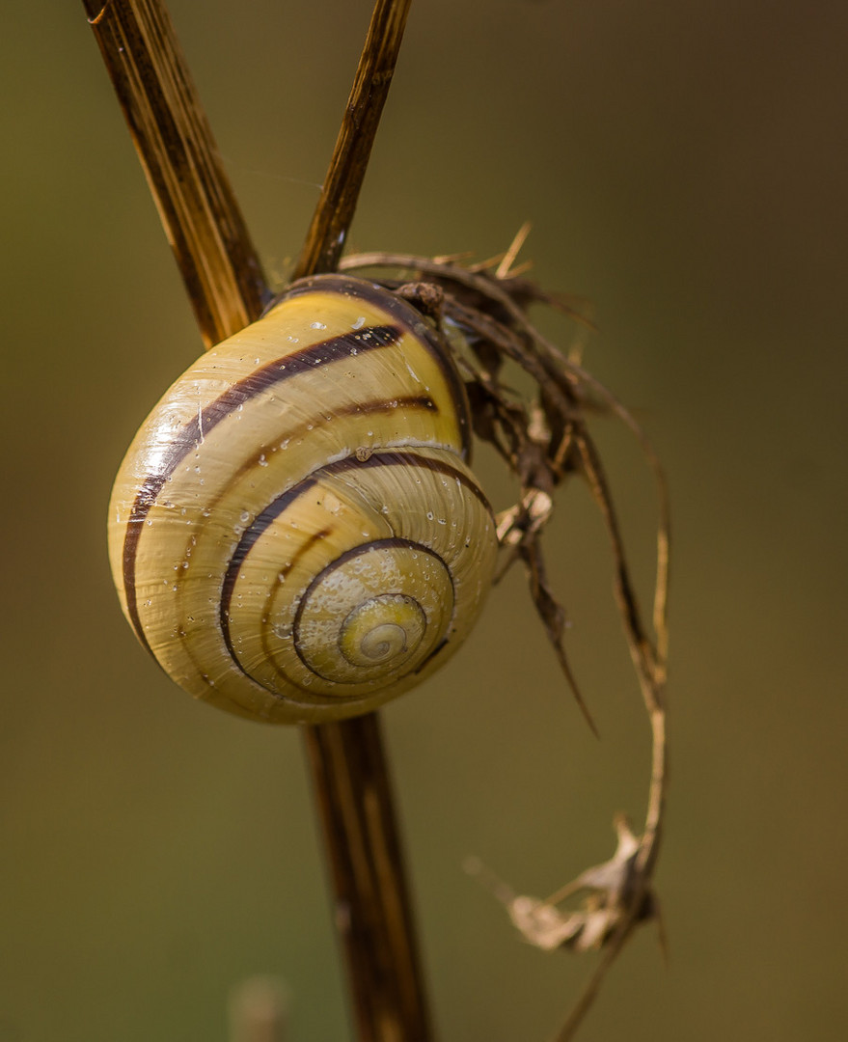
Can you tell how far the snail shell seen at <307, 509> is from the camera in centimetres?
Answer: The range from the camera to the snail shell seen at <307, 509> is 5.4 centimeters.
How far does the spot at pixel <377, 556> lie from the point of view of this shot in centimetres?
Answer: The camera's distance to the spot at pixel <377, 556> comes out to 5.5 centimeters.
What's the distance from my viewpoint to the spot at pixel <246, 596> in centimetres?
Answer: The distance between the lens and the spot at pixel <246, 596> is 5.4 centimeters.
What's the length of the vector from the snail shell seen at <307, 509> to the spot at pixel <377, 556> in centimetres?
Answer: The estimated distance from the spot at pixel <377, 556> to the snail shell seen at <307, 509> is 0.4 centimeters.
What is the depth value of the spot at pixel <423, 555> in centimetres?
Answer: Along the camera's viewing axis, the spot at pixel <423, 555> is 5.6 centimeters out.
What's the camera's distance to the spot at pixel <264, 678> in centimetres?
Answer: The spot at pixel <264, 678> is at a depth of 5.6 centimeters.
